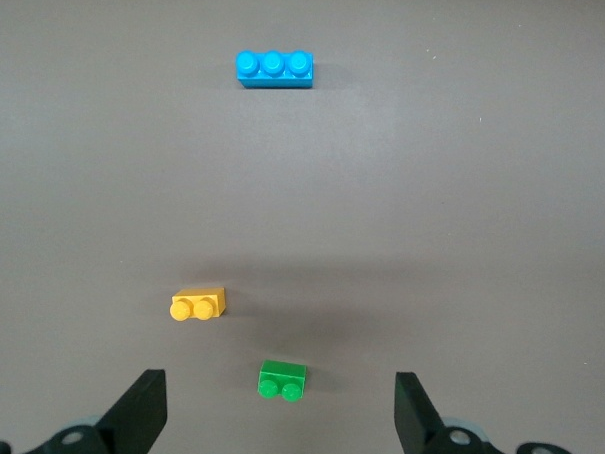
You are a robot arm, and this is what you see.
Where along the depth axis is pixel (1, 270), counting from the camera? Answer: The camera is 22.3 inches from pixel (1, 270).
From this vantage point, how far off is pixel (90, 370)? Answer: It's about 22.9 inches away.
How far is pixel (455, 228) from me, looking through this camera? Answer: Pixel (455, 228) sits about 20.9 inches away.
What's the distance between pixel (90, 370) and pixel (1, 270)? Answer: I get 7.7 inches.
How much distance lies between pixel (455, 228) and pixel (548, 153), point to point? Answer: That's roughly 6.2 inches.
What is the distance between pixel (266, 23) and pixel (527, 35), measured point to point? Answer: Roughly 13.4 inches.
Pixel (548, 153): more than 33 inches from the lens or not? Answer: no
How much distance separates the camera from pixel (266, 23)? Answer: Looks like 20.1 inches.
